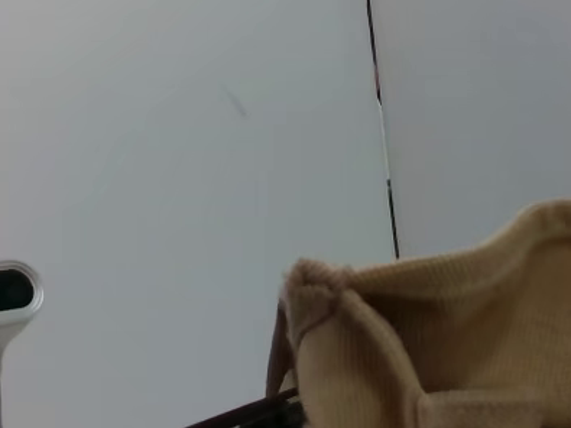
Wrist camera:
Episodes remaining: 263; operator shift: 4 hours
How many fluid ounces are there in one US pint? There are 16 US fluid ounces in one US pint.
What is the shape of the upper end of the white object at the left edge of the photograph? The upper end of the white object is rounded.
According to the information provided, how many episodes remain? 263 episodes
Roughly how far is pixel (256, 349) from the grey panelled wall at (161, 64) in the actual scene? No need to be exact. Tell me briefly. Estimated: 11 in.
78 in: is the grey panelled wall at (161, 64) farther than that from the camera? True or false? False.
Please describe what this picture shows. The picture shows a beige, ribbed fabric item in front of a pale grey surface with a dark seam, with a white object partly visible at the left edge.
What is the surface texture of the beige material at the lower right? Ribbed, with fine parallel lines
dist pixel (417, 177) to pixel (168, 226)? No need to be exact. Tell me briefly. Roughly 10 in in a straight line.
